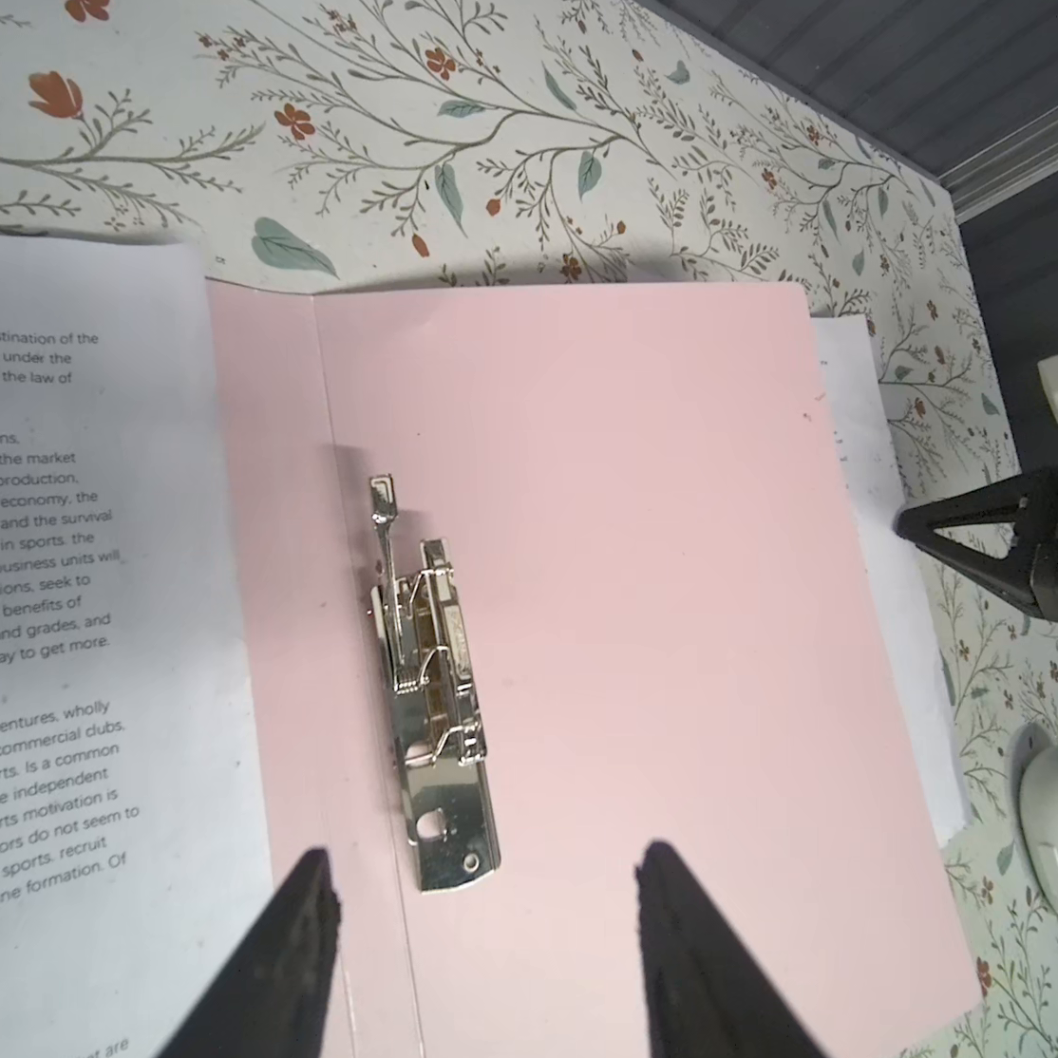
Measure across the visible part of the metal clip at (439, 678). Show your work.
Physical size ≈ 2.8 cm
Edge pixels: (388, 686), (472, 673)
Apparent size = √((472 − 388)² + (686 − 673)²) = 85 px
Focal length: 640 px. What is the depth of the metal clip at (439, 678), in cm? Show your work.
Distance = focal length × physical size ÷ apparent size = 640 × 2.8 ÷ 85 = 21.1 cm
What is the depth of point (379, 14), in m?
0.286
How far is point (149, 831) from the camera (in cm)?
17.5
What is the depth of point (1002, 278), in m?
0.644
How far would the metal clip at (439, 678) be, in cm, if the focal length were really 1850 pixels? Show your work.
Distance = focal length × physical size ÷ apparent size = 1850 × 2.8 ÷ 85 = 60.9 cm
